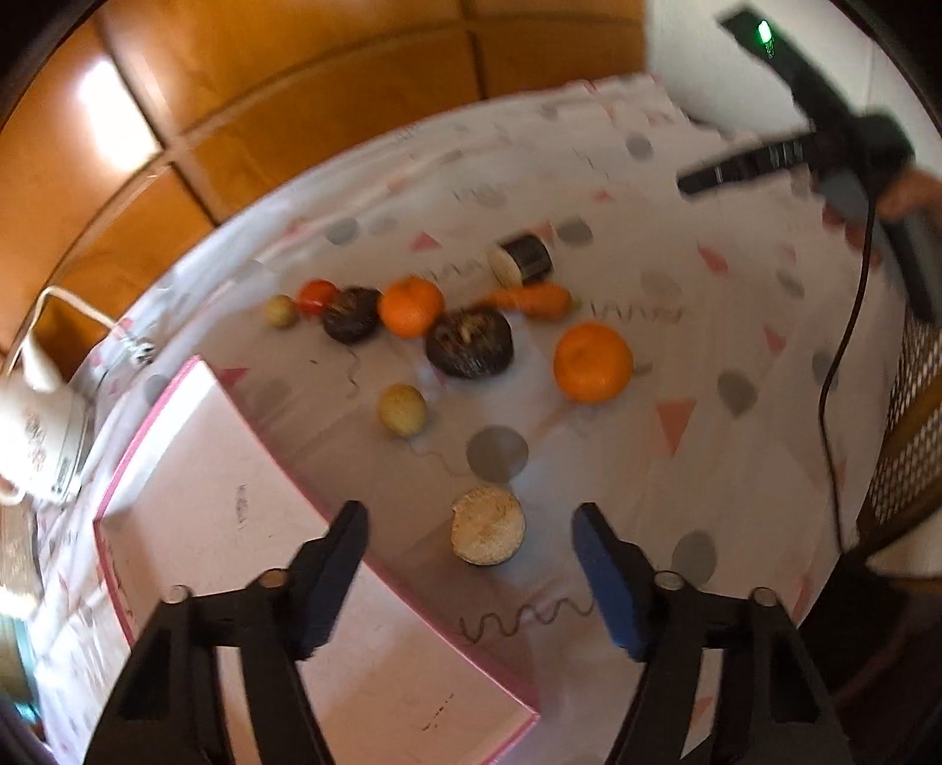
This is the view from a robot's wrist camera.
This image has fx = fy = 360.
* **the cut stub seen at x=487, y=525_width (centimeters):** 3
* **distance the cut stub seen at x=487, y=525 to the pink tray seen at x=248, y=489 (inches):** 6
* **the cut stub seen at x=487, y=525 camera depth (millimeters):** 140
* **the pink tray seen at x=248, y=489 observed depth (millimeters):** 184
